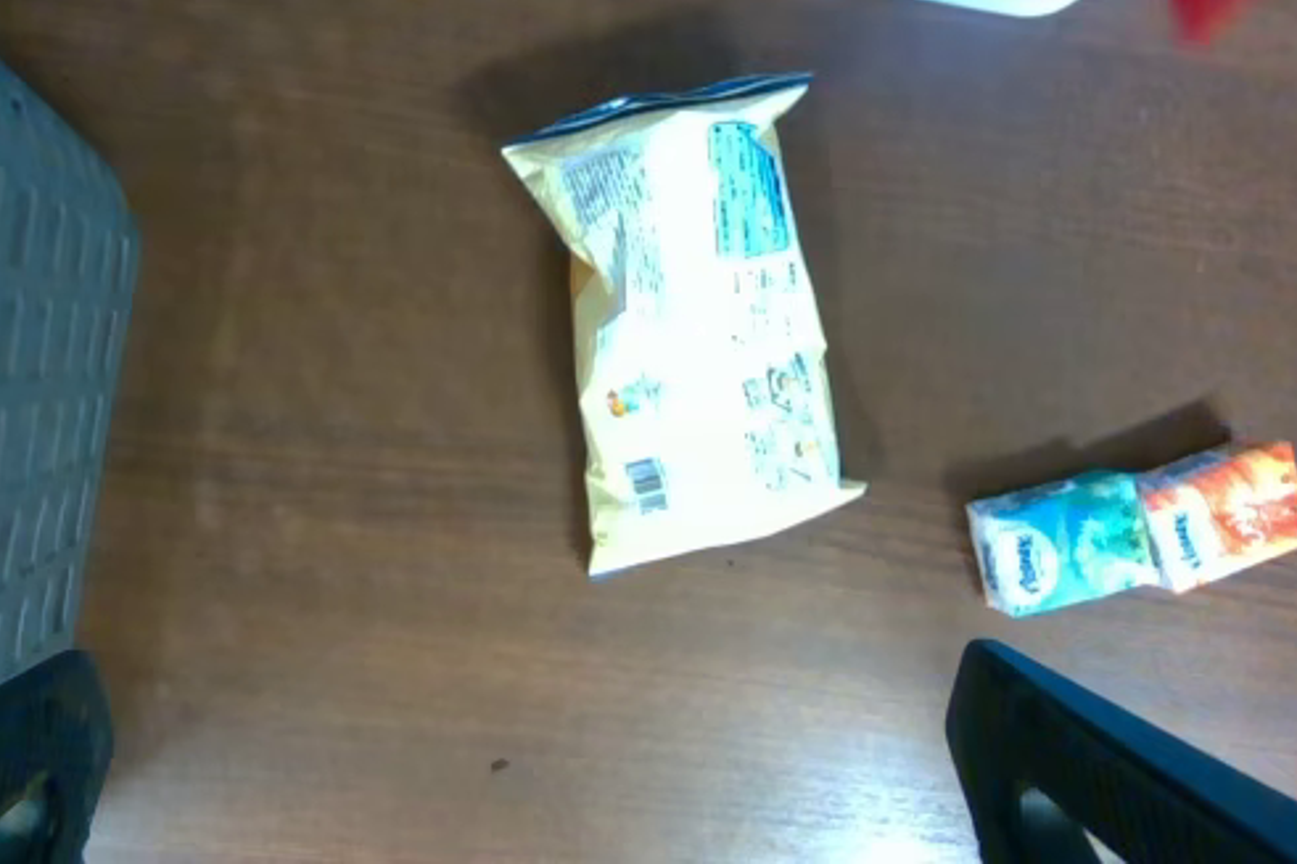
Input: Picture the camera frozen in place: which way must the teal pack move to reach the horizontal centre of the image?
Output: left
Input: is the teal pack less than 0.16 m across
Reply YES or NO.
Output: YES.
